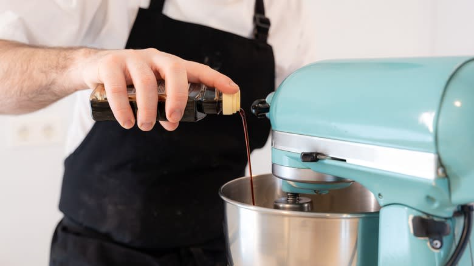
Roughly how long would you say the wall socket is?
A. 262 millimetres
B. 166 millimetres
B
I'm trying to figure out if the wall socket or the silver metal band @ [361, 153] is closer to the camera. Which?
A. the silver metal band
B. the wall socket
A
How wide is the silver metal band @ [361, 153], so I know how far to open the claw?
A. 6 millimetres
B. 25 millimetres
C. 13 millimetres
B
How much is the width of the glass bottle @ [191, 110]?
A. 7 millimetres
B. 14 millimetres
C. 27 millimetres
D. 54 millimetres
D
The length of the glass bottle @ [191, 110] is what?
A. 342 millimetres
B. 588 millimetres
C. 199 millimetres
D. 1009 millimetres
C
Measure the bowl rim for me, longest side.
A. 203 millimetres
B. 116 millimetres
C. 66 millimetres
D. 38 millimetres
A
